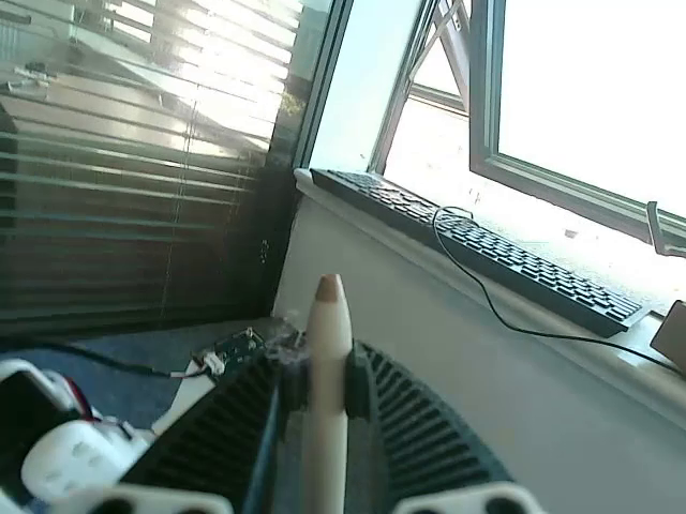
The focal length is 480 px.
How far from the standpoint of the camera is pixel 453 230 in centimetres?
60.0

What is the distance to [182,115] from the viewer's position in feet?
2.320

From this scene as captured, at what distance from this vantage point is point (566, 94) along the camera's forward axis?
0.917 meters

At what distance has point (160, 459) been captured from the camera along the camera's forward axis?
85 millimetres

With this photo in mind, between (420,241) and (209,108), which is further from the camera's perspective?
(209,108)

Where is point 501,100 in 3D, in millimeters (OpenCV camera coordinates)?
(306, -334, 1027)

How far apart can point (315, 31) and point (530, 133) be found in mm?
490

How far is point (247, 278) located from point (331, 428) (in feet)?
2.600

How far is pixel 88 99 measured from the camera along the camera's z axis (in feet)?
2.041

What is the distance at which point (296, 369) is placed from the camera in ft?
0.388

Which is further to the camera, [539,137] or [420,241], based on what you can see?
[539,137]

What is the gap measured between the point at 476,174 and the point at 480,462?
1.071 m

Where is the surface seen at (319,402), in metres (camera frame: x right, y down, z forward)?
(-0.009, 0.037, 0.125)

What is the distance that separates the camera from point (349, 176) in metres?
0.778

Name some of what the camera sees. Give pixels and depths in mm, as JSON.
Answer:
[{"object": "black keyboard", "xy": [482, 252], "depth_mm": 551}]

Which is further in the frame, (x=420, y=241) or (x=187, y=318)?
(x=187, y=318)

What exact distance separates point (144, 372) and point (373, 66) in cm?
62.9

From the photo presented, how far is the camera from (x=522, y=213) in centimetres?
104.5
